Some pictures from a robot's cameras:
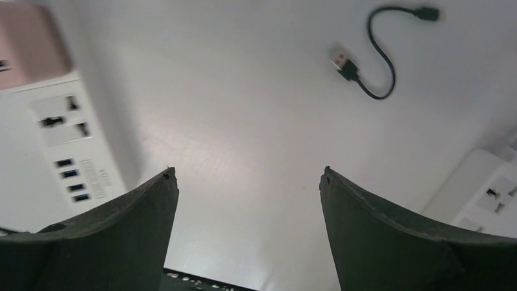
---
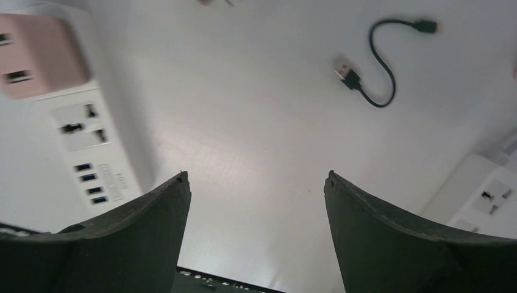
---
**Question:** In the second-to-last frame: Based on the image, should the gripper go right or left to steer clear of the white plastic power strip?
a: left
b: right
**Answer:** b: right

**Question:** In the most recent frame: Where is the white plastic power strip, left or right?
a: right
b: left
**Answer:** b: left

